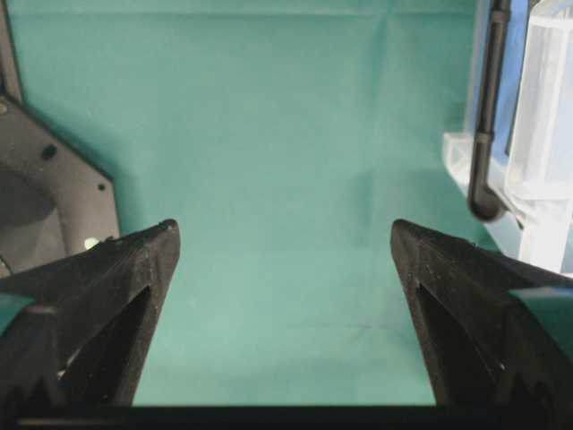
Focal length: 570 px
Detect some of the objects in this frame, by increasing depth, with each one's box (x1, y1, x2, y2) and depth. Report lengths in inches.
1. clear plastic container: [504, 0, 573, 271]; 9.4 in
2. black metal bracket: [467, 0, 511, 221]; 12.1 in

